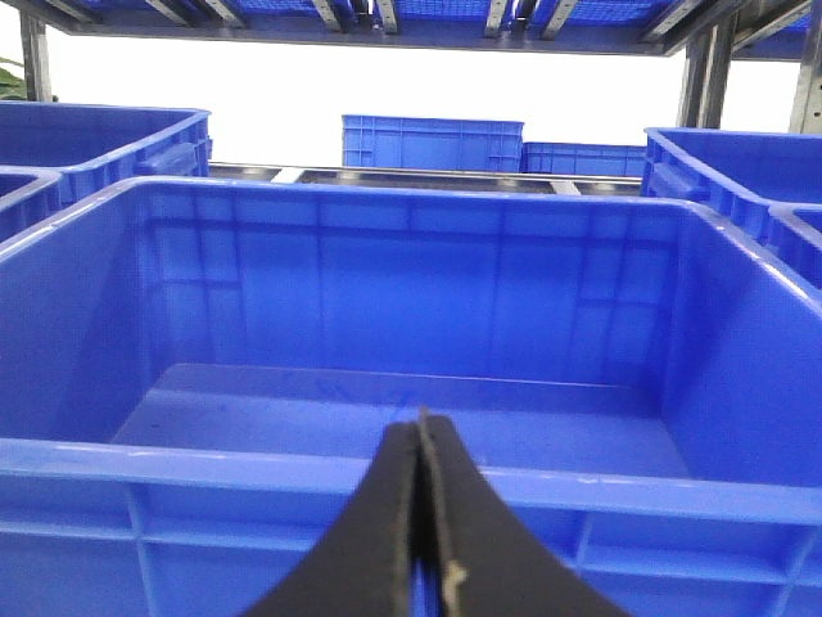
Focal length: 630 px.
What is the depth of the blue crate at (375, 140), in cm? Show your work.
Physical size ≈ 42.0 cm
Edge pixels: (343, 140), (521, 147)
Size in pixels = √((521 - 343)² + (147 - 140)²) = 178 px
Distance = focal length · physical size / size in pixels = 630 · 42.0 / 178 = 148.7 cm
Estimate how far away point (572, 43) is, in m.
2.03
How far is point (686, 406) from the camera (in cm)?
44.8
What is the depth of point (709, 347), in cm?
41.8
